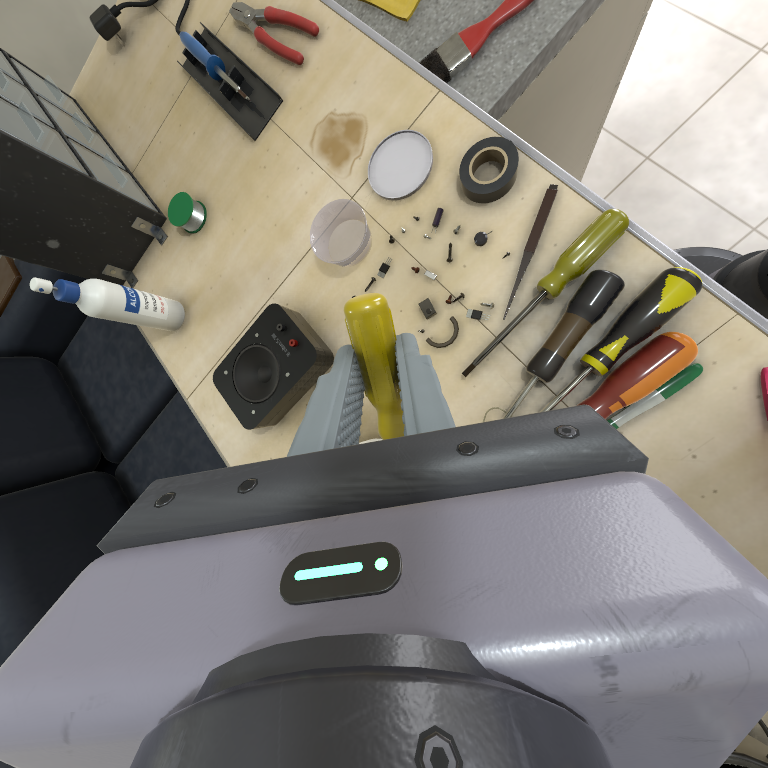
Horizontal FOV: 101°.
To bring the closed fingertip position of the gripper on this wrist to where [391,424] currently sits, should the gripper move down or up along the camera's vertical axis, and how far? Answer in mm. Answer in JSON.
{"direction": "down", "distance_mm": 39}

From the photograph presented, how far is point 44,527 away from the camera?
106.9cm

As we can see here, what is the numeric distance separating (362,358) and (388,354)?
14 mm

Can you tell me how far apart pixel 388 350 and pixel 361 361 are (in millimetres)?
16

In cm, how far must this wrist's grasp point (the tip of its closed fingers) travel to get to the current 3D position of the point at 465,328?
21.6

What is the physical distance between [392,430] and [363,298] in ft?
0.26

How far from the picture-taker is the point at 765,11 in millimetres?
1038

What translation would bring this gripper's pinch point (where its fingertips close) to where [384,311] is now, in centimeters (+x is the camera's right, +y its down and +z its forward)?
(0.3, -2.1, -2.8)

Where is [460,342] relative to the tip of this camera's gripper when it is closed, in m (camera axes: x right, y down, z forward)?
(0.093, -0.034, 0.187)

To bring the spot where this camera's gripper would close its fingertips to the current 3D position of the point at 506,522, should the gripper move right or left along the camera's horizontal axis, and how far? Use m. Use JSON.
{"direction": "right", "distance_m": 0.022}

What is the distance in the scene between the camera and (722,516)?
0.948ft

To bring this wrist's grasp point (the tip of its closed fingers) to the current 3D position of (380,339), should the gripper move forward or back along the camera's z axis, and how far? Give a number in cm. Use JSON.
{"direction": "back", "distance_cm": 2.5}

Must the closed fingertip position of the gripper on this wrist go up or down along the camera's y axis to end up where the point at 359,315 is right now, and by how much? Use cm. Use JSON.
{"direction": "up", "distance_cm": 1.8}

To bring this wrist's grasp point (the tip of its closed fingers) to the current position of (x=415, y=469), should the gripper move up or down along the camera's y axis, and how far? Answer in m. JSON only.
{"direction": "down", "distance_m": 0.033}

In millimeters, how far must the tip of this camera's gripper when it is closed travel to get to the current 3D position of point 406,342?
27

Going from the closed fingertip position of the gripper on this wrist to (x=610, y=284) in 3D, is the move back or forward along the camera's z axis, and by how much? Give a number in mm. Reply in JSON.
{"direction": "forward", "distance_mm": 109}

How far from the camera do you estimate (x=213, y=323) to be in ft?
1.65

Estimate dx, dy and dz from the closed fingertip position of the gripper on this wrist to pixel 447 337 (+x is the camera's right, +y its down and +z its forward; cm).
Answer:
(7.9, -4.0, 19.2)

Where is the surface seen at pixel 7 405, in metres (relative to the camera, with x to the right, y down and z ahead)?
(-1.476, 0.084, 1.237)

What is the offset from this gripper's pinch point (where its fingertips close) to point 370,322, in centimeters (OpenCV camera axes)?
(-0.4, -1.5, -3.0)
